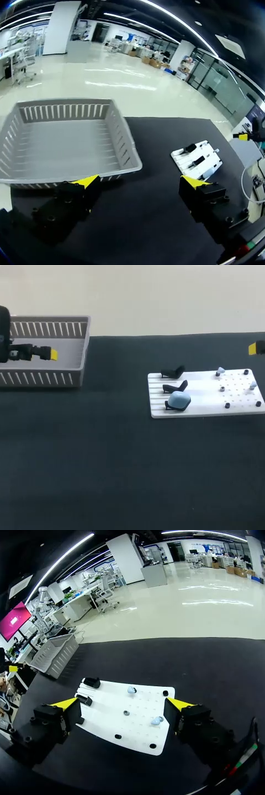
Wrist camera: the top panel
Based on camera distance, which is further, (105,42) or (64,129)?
(105,42)

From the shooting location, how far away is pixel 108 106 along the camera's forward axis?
0.372 m

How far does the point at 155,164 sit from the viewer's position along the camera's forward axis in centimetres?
33.1

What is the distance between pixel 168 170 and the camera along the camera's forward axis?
0.326 m

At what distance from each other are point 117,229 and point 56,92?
2.170 m

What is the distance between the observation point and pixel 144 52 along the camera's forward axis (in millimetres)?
5413

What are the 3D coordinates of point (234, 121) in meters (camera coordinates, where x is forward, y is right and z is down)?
(3.187, 3.930, -0.469)

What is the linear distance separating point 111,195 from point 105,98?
0.277 meters

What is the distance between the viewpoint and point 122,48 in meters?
5.324

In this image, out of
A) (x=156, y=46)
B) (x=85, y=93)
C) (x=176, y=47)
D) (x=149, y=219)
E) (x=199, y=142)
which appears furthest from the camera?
(x=156, y=46)

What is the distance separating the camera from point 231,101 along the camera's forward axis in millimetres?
3296

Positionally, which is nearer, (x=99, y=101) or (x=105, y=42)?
(x=99, y=101)

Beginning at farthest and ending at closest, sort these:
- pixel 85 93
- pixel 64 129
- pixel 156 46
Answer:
pixel 156 46 > pixel 85 93 > pixel 64 129

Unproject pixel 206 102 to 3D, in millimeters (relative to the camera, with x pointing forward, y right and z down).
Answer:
(3815, 2877, -1217)

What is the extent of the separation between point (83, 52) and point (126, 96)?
7.805ft

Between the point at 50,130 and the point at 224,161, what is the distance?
769mm

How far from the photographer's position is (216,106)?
3.990 metres

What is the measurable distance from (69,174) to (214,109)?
4779 millimetres

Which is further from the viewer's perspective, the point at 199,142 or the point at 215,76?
the point at 215,76

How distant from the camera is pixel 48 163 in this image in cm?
22.9

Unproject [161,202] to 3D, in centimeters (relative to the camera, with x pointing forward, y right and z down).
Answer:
(24.8, 6.9, 17.8)

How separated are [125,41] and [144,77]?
3.916 metres

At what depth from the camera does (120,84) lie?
2.530m
